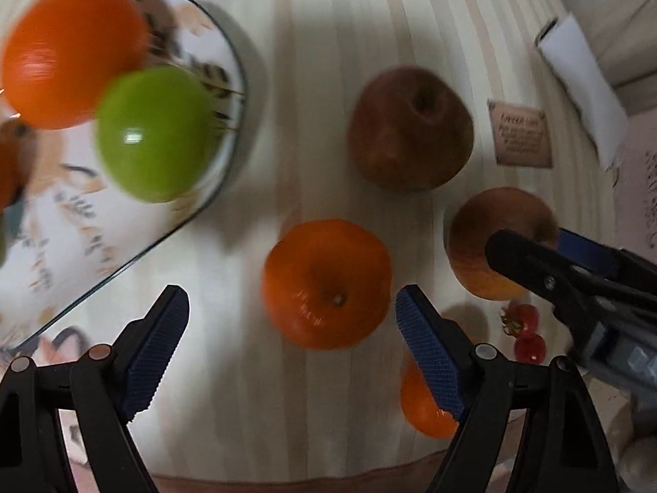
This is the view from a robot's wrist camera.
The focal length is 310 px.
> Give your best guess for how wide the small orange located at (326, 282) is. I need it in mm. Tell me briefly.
59 mm, roughly.
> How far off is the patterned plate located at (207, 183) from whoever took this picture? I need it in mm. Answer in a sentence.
I'd estimate 140 mm.
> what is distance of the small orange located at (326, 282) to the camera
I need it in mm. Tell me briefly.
Looks like 123 mm.
